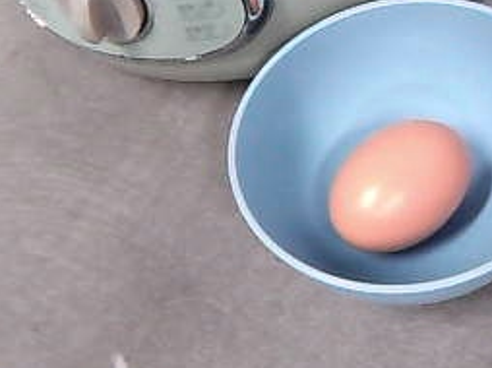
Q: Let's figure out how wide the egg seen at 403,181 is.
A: Looks like 5.7 centimeters.
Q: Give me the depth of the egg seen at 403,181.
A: Close to 32.2 centimeters.
